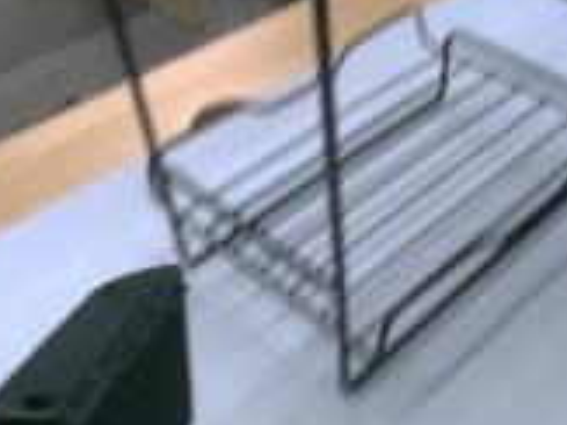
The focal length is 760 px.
What's the as-the-crow-flies distance from point (144, 259) to point (172, 36)? Answer in centimeters. Return JSON.

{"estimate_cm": 142.0}

Going by depth from the camera, is point (133, 5) the nearer one relative to point (29, 161)? Return JSON.

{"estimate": false}

How far is point (172, 36) from me, looking through this camera? Answer in centimeters. Return JSON.

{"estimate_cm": 172.5}

How far from point (15, 196) is point (29, 161)? Answer in centimeters. Return JSON.

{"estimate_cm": 3.1}

is point (19, 22) further away than 100 cm from cam
Return JSON.

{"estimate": true}

At what distance from the camera does point (144, 259) appear? Answer in centimeters. Return JSON.

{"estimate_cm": 37.6}

Give me the depth of point (547, 186). Answer in centimeters. Return JSON.

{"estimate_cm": 39.9}

How far does point (15, 196) lie from the point of view of this shot? Answer in centimeters. Return JSON.

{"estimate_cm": 44.5}

